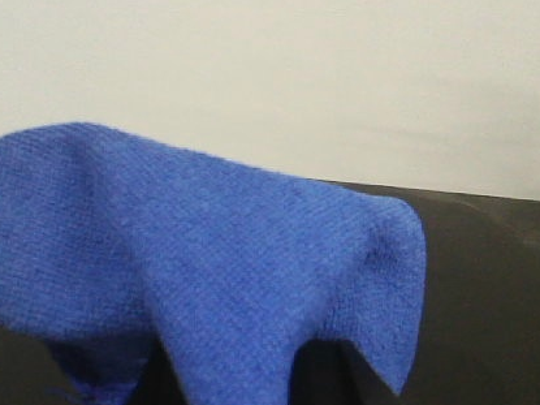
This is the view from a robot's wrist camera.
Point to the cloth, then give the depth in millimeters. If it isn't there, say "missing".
<186, 265>, 105mm
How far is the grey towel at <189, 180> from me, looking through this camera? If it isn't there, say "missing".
missing
